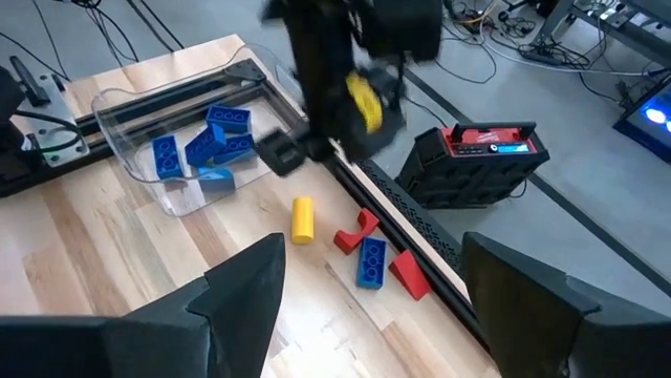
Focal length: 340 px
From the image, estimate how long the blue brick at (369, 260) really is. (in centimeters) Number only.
7.0

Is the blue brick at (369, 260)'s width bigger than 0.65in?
Yes.

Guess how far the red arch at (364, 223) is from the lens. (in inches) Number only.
19.2

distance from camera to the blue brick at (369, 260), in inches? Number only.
18.1

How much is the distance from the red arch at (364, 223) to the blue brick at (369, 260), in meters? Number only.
0.056

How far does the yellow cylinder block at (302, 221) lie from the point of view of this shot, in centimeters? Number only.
46.3

